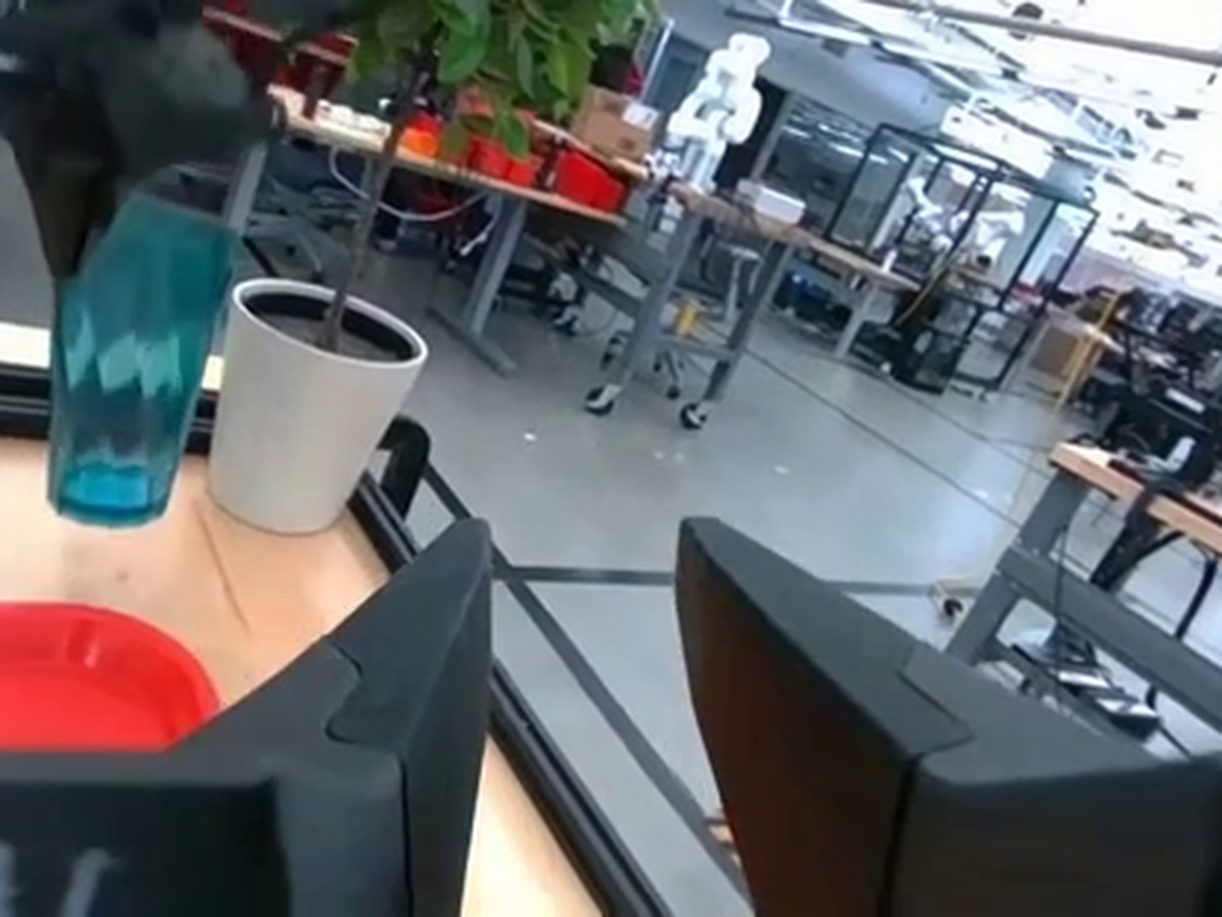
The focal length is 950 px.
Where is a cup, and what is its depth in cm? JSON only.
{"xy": [142, 295], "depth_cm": 44.0}
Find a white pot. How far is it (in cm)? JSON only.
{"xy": [312, 401], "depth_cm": 57.7}
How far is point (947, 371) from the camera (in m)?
5.33
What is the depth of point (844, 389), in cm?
526.7
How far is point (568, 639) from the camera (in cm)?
219.9
